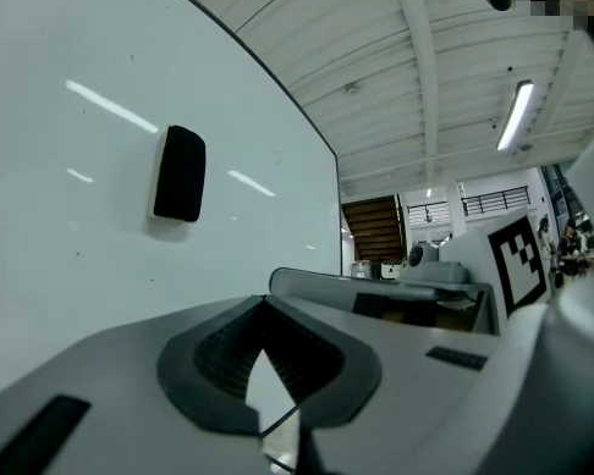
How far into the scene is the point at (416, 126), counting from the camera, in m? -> 2.019
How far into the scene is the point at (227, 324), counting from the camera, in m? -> 0.076
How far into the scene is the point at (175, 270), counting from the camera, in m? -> 0.201
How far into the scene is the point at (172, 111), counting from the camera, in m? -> 0.185
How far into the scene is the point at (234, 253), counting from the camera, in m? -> 0.289
